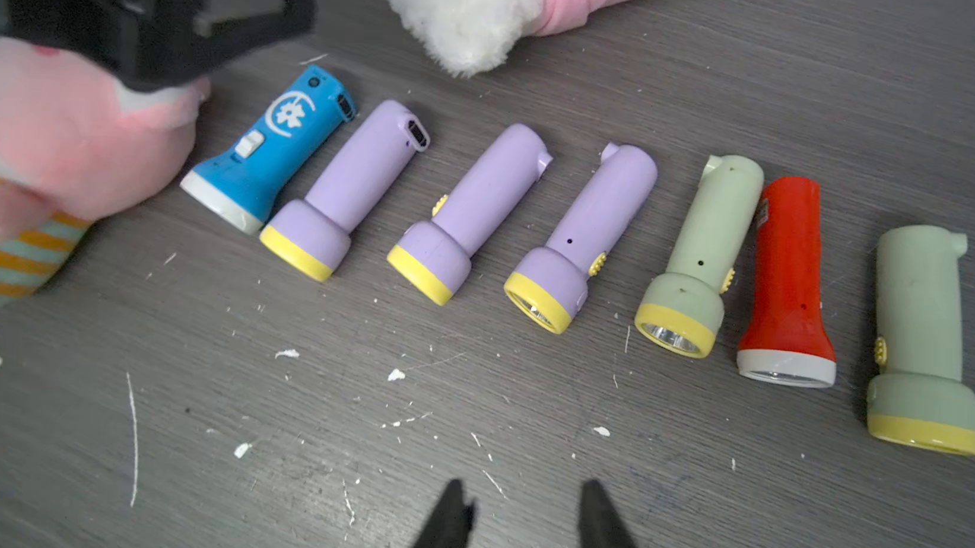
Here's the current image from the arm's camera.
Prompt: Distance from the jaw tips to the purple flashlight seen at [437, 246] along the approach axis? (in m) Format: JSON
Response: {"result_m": 0.15}

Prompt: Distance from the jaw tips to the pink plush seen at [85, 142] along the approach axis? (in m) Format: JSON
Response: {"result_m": 0.17}

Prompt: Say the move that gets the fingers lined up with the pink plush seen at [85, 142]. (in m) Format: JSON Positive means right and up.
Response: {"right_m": -0.26, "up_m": 0.05}

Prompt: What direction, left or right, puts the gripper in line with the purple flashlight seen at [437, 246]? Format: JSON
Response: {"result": "left"}

